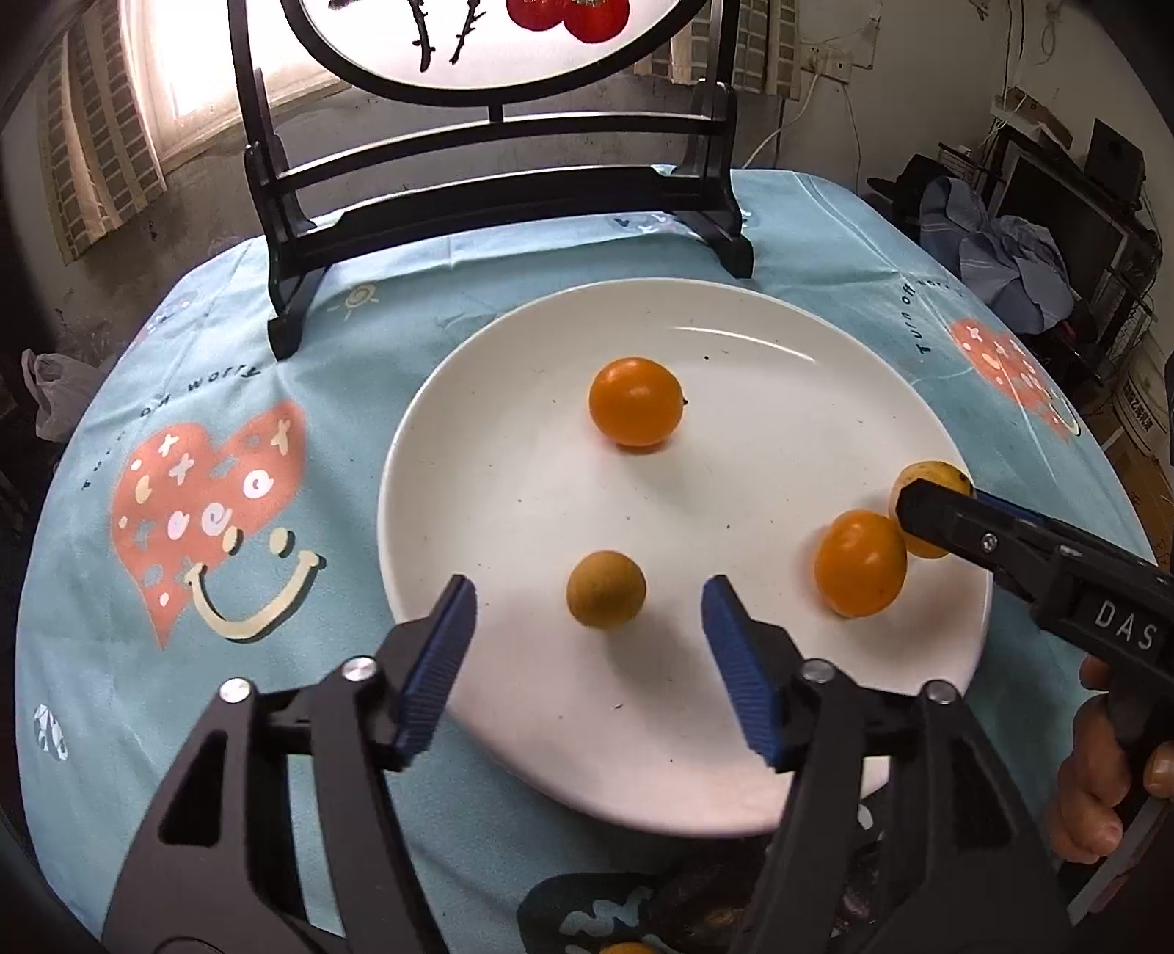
> To get the small tan round fruit at (605,588) sliding toward the smaller orange fruit at (862,561), which side of it do I hit, left or right, camera view?
left
> Starting at the smaller orange fruit at (862,561) and applying the offset to the small tan round fruit at (605,588) twice, on which side of the small tan round fruit at (605,588) do you land, right or left?
left
